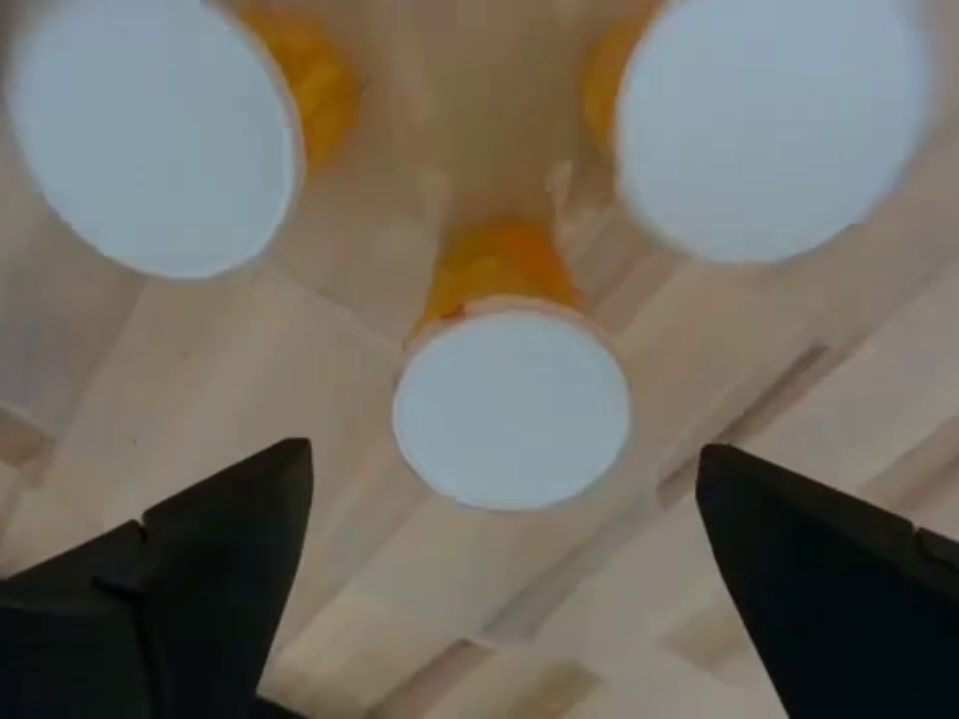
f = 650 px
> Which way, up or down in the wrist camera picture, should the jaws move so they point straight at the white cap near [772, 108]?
up
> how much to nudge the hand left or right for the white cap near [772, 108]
0.026 m right
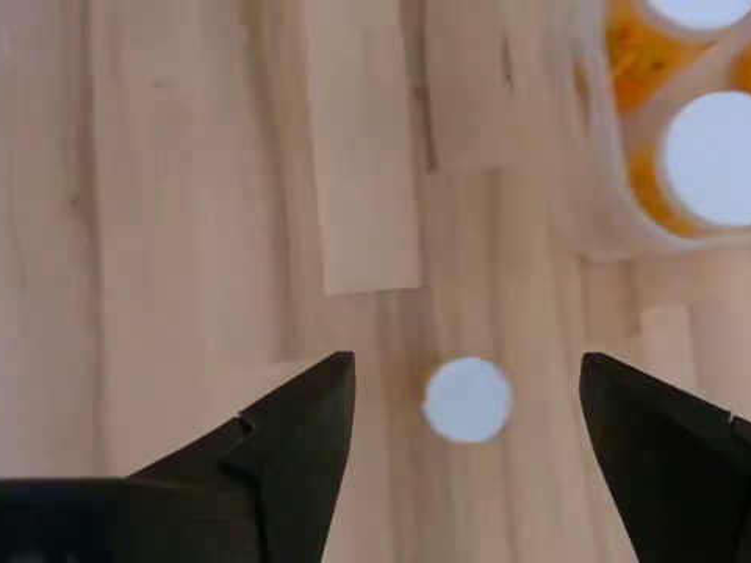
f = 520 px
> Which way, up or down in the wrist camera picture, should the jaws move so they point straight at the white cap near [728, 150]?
up
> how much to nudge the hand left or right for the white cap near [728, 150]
0.087 m right
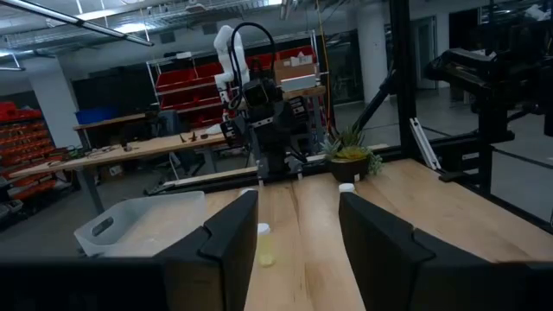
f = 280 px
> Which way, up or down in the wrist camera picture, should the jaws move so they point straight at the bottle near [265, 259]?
down
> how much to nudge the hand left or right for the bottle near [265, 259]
0.030 m left
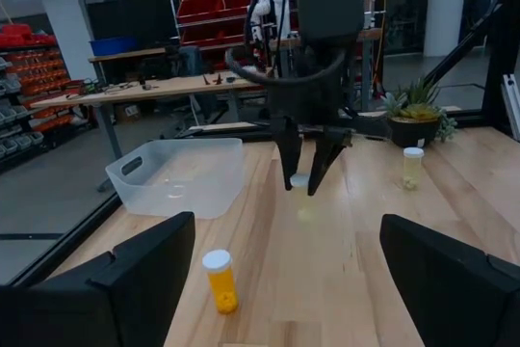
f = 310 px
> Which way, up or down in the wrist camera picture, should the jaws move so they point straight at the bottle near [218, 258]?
down
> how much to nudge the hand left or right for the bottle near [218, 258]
0.055 m left
